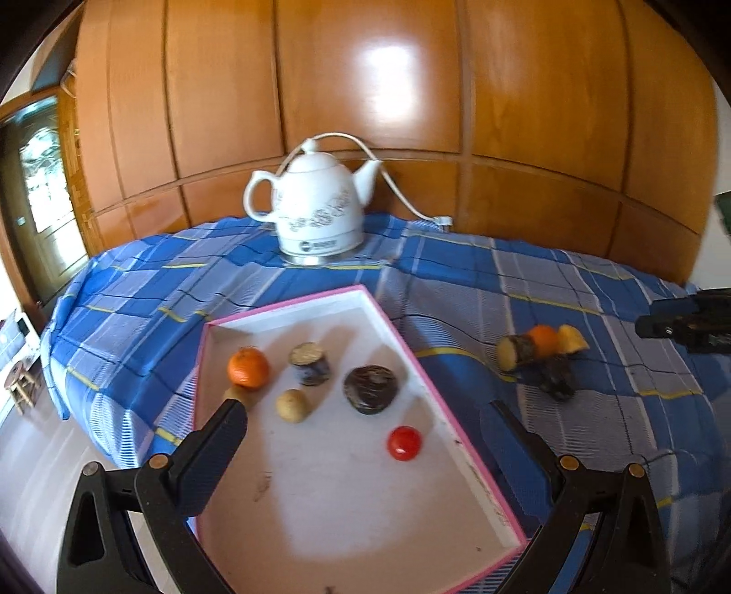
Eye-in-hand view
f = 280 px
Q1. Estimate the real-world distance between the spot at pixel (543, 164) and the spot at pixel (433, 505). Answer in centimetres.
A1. Around 59.4 centimetres, point to point.

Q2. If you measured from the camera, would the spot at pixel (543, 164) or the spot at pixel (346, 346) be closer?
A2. The spot at pixel (346, 346), it seems.

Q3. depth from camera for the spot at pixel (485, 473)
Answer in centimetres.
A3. 14.6 centimetres or so.

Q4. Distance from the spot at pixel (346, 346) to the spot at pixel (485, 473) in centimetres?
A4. approx 18.3 centimetres

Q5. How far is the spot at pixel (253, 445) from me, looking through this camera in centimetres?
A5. I'd estimate 19.8 centimetres.

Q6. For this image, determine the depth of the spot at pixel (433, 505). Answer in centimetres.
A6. The camera is 15.6 centimetres from the spot at pixel (433, 505).

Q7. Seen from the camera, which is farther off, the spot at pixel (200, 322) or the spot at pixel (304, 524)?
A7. It's the spot at pixel (200, 322).

